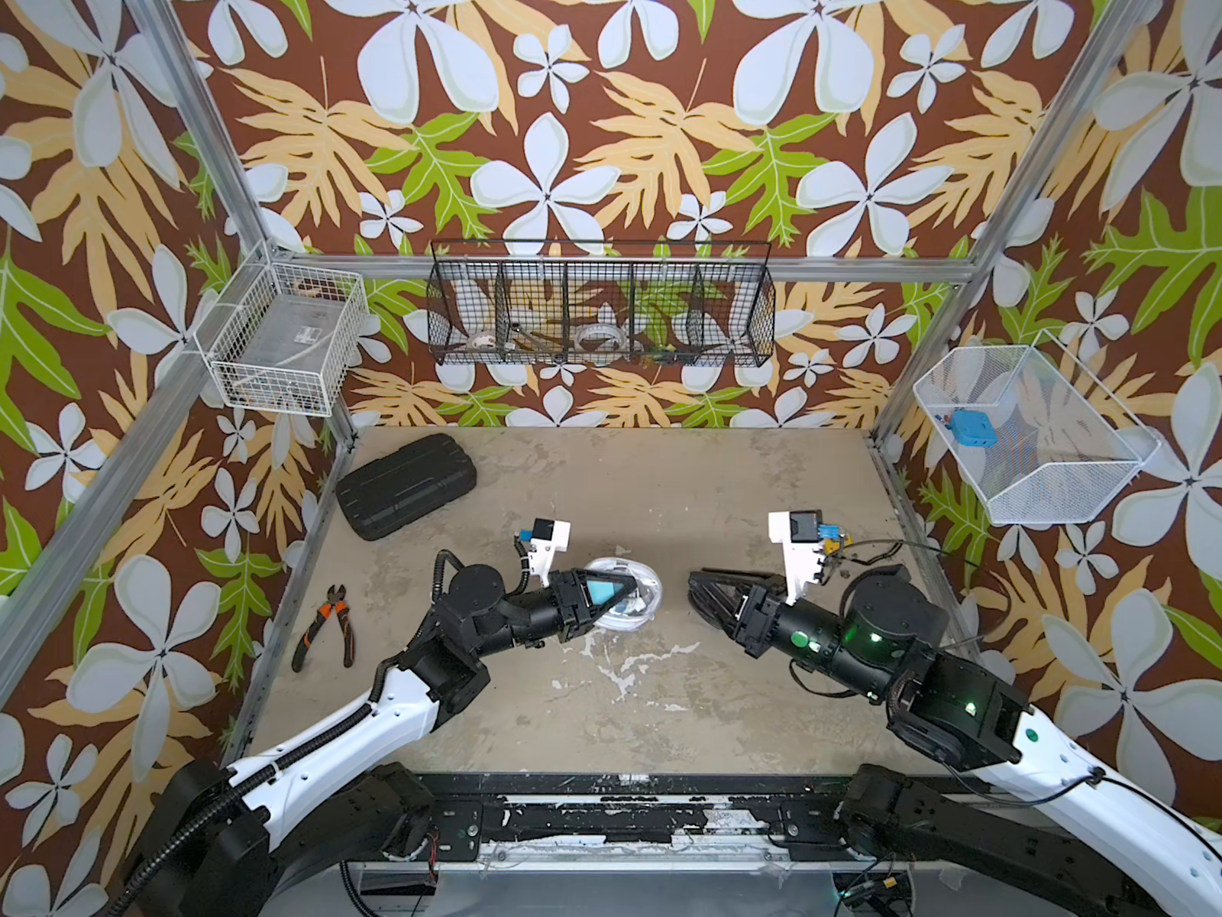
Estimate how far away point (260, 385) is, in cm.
79.1
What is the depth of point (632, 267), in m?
0.93
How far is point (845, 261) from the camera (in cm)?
96.2
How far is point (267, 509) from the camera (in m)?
0.98
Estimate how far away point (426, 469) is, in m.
1.09
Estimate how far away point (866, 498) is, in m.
1.15
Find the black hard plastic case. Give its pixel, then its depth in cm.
(373, 498), 104.3 cm
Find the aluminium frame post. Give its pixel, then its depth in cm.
(265, 240), 90.5 cm
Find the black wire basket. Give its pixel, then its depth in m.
(684, 304), 0.992 m
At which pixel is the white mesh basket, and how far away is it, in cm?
(1040, 440), 83.1 cm
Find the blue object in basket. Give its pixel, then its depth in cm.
(975, 428), 87.0 cm
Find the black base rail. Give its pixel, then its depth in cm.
(805, 816), 76.8 cm
